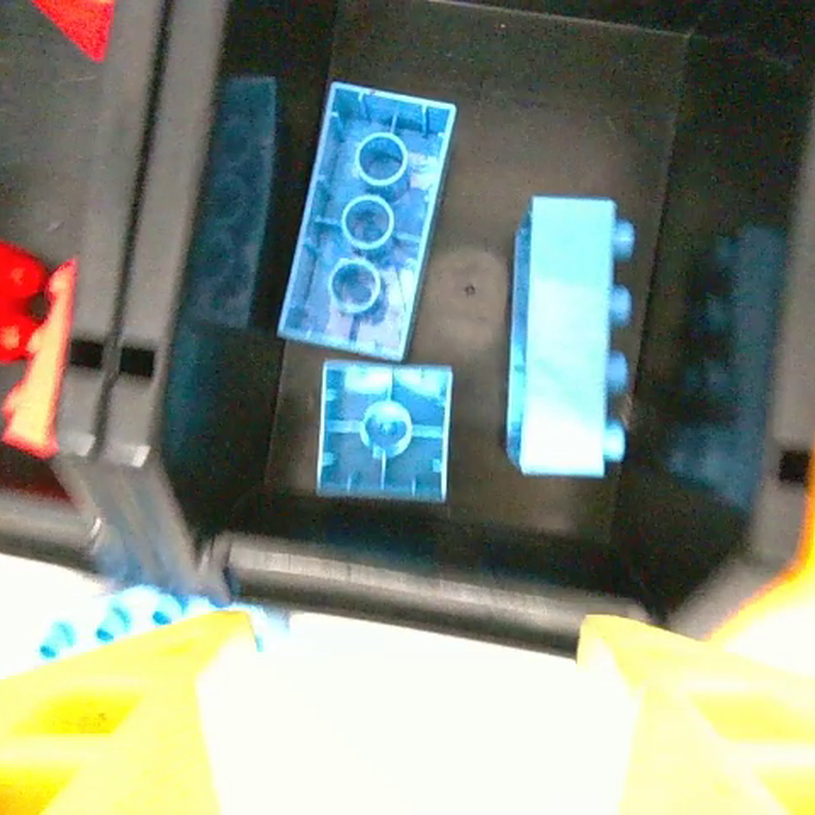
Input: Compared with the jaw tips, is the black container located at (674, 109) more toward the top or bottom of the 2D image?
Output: top
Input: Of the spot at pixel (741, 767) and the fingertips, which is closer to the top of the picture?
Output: the fingertips
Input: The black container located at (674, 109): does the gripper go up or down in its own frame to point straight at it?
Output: up
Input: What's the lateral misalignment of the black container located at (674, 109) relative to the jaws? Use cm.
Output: 7.0 to the right
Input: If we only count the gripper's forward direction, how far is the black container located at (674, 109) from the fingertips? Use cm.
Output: 13.1
